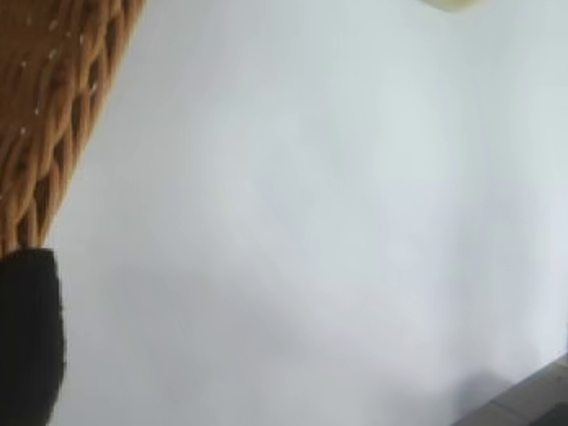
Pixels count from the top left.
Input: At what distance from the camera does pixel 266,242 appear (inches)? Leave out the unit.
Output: 16.6
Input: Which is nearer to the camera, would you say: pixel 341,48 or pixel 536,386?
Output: pixel 341,48
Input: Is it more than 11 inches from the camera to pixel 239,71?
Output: Yes.
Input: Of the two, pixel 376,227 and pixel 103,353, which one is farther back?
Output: pixel 376,227
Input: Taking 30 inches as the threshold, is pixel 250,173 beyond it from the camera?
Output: No.
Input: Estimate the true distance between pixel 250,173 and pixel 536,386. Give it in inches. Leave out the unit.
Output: 12.3
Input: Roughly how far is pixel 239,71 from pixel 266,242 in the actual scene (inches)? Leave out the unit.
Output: 3.4
